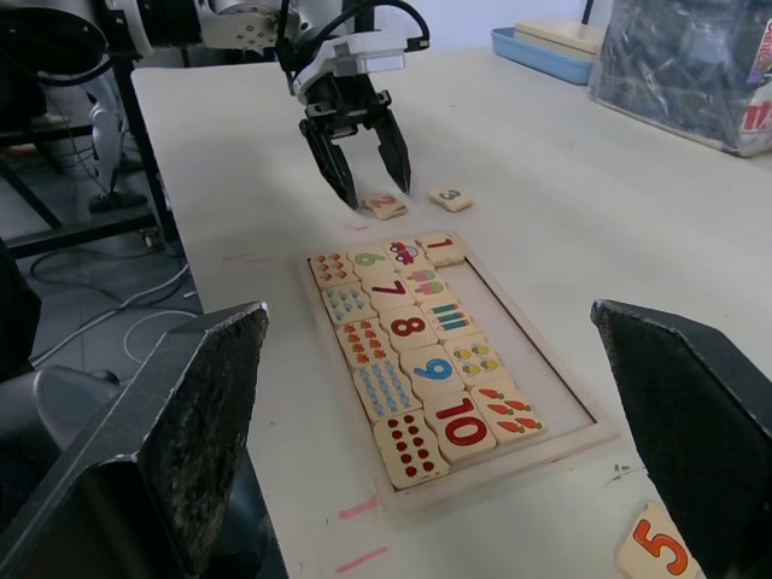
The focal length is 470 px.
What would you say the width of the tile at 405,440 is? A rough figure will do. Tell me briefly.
About 3 cm, judging by the image.

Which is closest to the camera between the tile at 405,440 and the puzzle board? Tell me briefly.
The tile is in front.

